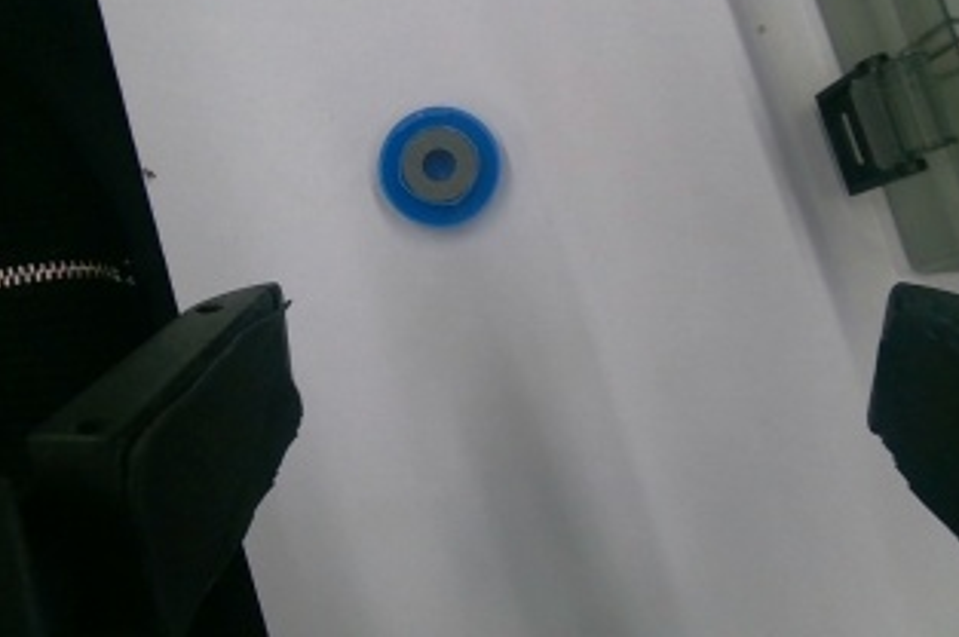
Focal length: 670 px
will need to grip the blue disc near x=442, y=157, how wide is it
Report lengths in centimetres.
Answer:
The blue disc near x=442, y=157: about 2.8 cm.
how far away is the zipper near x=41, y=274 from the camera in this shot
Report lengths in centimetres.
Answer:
Somewhere near 19.8 cm.
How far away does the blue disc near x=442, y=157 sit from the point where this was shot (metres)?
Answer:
Somewhere near 0.161 m.
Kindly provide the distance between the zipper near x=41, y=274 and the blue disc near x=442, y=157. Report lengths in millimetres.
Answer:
Somewhere around 133 mm.
